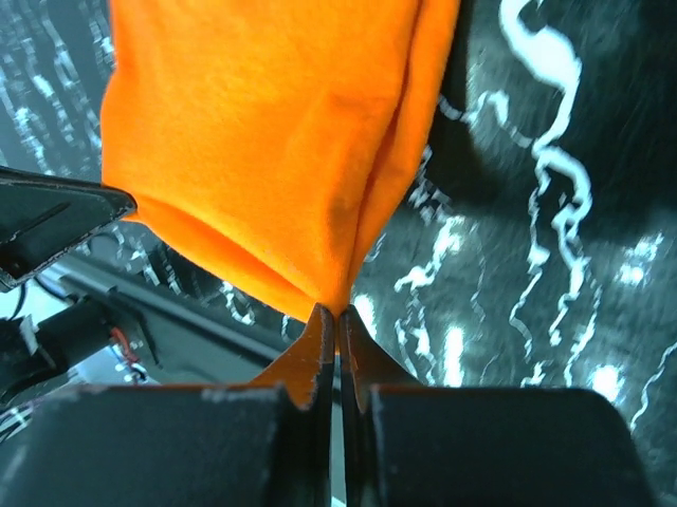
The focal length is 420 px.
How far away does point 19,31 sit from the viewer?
0.326m

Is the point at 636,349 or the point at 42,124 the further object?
the point at 42,124

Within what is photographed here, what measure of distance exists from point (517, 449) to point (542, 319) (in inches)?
6.17

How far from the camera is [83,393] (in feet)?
0.112

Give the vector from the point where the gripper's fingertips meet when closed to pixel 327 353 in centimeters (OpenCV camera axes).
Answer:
(-0.2, 0.3, -5.3)

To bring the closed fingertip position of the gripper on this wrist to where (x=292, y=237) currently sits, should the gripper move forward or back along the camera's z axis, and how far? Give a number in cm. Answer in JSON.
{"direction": "forward", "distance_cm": 2.2}

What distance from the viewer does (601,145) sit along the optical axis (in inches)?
5.17

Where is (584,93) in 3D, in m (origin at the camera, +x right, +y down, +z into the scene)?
(0.075, -0.051, 0.128)

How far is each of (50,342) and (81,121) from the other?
24.8 cm

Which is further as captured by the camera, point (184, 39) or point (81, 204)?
point (81, 204)

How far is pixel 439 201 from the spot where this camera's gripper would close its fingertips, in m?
0.066

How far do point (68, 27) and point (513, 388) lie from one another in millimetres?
364

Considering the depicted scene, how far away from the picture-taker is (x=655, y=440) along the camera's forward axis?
0.541 feet

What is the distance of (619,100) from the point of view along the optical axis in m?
0.124

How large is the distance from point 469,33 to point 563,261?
3.49 inches

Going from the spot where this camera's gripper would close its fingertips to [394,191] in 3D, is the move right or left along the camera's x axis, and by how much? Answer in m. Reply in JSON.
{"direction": "right", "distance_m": 0.022}

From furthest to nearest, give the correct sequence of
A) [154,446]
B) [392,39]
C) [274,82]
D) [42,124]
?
[42,124]
[274,82]
[392,39]
[154,446]

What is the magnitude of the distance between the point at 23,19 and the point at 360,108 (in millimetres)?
320

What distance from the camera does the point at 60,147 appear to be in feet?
1.243

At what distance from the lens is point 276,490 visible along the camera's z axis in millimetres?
37

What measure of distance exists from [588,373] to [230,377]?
0.977 feet

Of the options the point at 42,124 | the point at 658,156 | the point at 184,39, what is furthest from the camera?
the point at 42,124

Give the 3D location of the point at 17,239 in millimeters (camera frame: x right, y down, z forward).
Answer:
(-189, -11, 238)

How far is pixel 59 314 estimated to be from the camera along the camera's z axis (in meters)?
0.461

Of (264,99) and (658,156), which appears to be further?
(264,99)

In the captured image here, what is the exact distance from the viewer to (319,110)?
0.168 meters

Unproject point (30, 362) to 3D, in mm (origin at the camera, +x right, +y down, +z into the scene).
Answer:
(-312, 105, 409)
